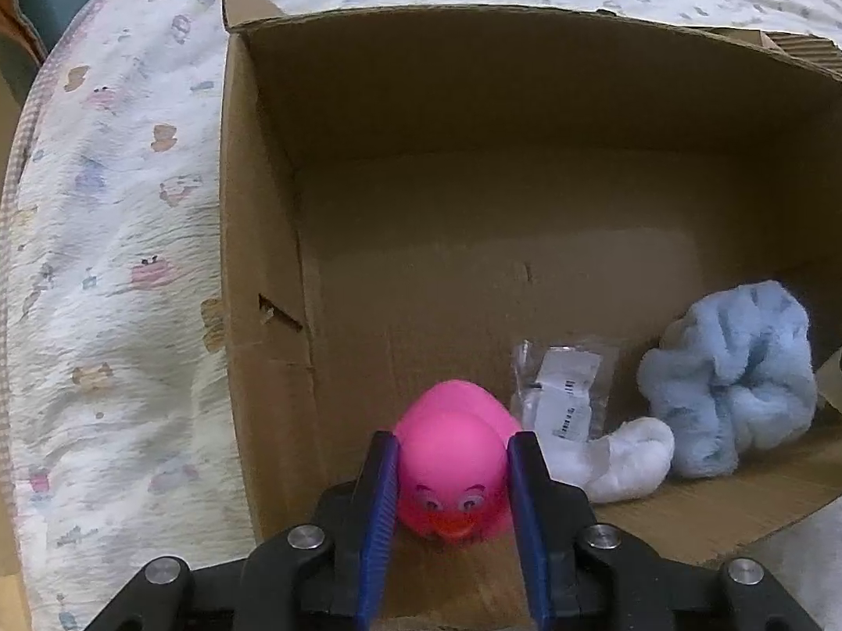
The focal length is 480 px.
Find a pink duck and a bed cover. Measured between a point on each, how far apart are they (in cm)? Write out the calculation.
Pink duck: at (452, 437), depth: about 11.0 cm
Bed cover: at (113, 427), depth: about 19.4 cm
Gap in the image plane: about 17.3 cm
Depth gap = 19.4 - 11.0 = 8.4 cm
Total distance = sqrt(gap in the image plane^2 + depth gap^2) = sqrt(17.3^2 + 8.4^2) = 19.2 cm
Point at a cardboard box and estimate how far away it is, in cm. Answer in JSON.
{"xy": [439, 187], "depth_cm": 22.8}
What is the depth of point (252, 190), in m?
0.138
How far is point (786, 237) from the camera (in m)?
0.237
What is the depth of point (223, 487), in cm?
19.0
